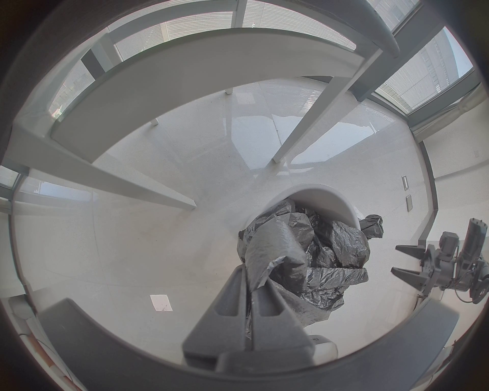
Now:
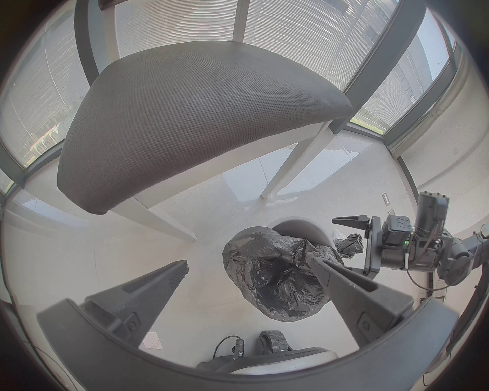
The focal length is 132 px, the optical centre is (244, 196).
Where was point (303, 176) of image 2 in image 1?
[322, 143]
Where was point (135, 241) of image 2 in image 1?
[132, 211]
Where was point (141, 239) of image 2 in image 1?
[138, 208]
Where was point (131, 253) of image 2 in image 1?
[128, 224]
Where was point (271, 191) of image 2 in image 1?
[285, 154]
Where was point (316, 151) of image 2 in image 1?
[337, 117]
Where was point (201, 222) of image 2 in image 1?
[202, 188]
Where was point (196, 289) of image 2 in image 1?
[196, 261]
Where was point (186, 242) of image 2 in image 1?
[185, 210]
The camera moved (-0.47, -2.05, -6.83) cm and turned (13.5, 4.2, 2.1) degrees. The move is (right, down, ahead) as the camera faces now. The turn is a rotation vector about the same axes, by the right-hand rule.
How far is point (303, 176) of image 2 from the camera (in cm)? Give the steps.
Same point in image 1: (322, 143)
Lens distortion: too large to triangulate
Estimated depth ≈ 64.8 cm
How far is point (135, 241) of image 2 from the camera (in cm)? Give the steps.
Same point in image 1: (132, 211)
Lens distortion: too large to triangulate
Estimated depth ≈ 38.1 cm
